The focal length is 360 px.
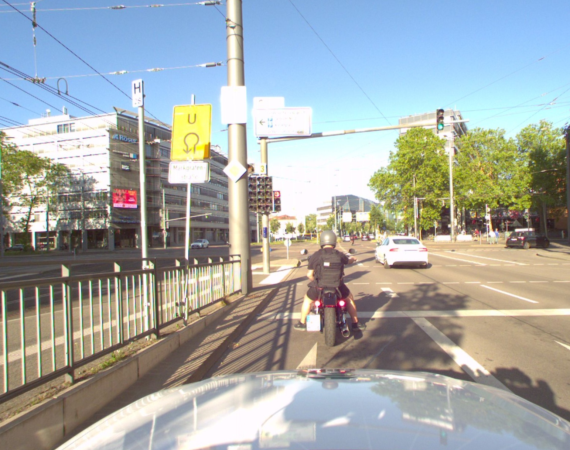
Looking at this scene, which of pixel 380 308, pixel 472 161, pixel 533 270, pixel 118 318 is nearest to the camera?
pixel 118 318

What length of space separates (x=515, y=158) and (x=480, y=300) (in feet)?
228

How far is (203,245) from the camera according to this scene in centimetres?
5952

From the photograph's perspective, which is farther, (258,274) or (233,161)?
(258,274)

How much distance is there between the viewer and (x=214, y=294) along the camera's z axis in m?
6.60

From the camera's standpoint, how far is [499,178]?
57.6 m

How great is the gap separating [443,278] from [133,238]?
2984 inches

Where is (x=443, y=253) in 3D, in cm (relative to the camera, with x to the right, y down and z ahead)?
(1131, 201, 2427)

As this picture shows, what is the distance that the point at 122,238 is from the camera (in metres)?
75.9

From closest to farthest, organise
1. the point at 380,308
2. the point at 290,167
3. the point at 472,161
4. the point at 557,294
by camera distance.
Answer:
the point at 380,308, the point at 557,294, the point at 290,167, the point at 472,161

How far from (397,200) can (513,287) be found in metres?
59.8

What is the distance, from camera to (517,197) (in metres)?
55.0

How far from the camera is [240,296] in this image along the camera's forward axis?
8.46m

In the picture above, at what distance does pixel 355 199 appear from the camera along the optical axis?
42.7m

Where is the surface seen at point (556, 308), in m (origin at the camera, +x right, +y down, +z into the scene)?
(5.38, 1.63, 6.52)

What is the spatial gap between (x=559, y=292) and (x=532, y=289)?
764mm

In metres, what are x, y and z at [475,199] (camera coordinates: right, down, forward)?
(32.27, -4.15, 57.25)

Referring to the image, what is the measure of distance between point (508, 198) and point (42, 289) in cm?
6540

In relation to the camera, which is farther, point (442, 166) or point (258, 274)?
point (442, 166)

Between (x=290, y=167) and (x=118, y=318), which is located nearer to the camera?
(x=118, y=318)

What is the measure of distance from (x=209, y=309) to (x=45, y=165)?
62.8m

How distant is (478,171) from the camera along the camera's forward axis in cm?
5767

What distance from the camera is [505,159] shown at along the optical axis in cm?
5551
